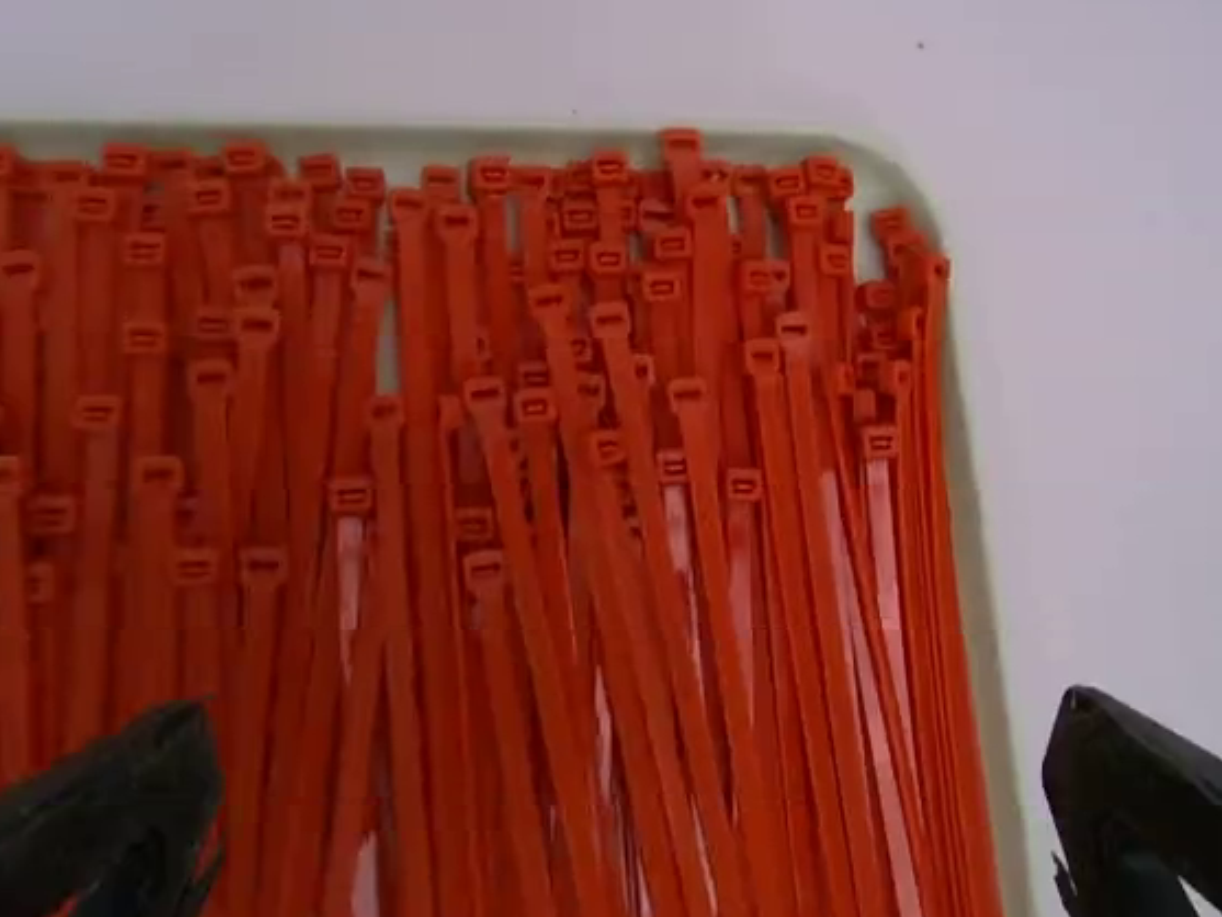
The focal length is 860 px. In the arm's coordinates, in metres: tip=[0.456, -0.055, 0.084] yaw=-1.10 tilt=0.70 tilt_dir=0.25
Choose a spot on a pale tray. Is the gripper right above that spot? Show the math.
Pale tray: at (964, 549)
Spot straight below the gripper: (553, 683)
Error right in the picture: about 0.105 m
Error up in the picture: about 0.031 m
Picture right, in the arm's axes = (cos(yaw), sin(yaw)) = (cos(-1.10), sin(-1.10)) = (0.454, -0.891)
Picture up, in the arm's axes = (-sin(yaw), cos(yaw)) = (0.891, 0.454)
Move = error right * picture right + error up * picture up = 0.105 * (0.454, -0.891) + 0.031 * (0.891, 0.454) = (0.075, -0.079) m
Goal = tip + move = (0.456, -0.055) + (0.075, -0.079) = (0.531, -0.134) m
Length of the move = sqrt(0.075^2 + (-0.079)^2) = 0.109 m
Lined up (within 0.02 m)? 0.109 >= 0.02, so no
